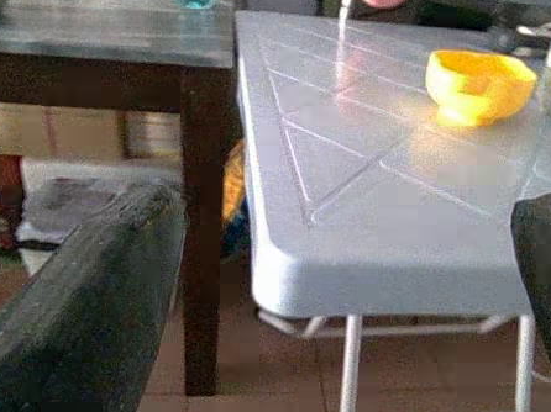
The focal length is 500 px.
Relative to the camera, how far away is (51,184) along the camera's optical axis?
1.113m

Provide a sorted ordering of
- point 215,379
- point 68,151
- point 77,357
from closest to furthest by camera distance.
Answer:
point 77,357 → point 215,379 → point 68,151

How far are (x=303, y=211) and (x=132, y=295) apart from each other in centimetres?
23.9

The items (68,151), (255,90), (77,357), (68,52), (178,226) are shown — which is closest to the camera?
(77,357)

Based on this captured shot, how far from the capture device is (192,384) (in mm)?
984

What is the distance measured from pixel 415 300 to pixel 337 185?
0.322 ft

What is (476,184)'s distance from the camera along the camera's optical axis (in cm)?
37.1

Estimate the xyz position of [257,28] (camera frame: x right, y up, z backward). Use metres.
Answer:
(-0.028, 0.274, -0.757)

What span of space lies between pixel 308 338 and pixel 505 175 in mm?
825

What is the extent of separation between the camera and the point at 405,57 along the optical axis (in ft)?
2.273

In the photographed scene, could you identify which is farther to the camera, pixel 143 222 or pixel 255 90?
pixel 255 90

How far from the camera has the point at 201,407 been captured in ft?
3.224

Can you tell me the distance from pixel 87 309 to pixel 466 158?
39.4 cm

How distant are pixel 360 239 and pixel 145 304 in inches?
8.69

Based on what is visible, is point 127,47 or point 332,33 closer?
point 127,47

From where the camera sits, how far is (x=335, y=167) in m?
0.371

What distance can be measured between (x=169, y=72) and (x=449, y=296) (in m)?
0.464

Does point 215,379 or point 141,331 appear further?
point 215,379

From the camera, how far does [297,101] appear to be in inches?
19.35

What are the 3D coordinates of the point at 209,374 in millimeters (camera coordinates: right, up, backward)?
(-125, -319, -970)

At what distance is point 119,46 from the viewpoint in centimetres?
59.7

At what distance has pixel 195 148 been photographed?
695 mm

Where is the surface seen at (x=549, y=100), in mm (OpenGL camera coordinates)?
(304, 117, -534)
